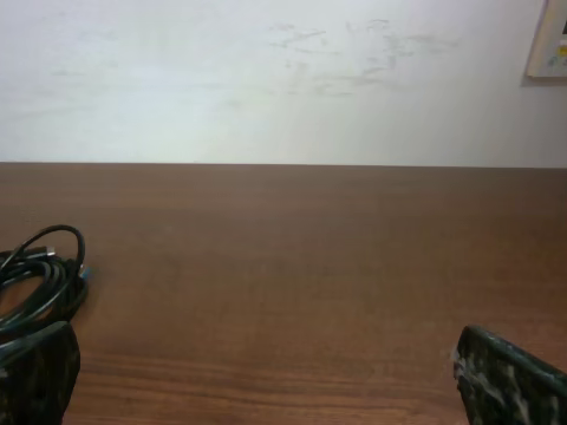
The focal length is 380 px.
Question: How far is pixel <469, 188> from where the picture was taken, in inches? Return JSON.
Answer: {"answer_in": 22.0}

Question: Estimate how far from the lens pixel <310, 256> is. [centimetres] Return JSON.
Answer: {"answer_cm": 41.4}

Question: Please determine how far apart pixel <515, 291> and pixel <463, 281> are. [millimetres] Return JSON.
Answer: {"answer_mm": 46}

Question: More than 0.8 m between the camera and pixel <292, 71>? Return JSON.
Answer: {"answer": false}

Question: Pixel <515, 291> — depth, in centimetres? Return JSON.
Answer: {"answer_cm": 37.1}

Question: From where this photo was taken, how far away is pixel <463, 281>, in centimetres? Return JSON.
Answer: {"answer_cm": 38.2}

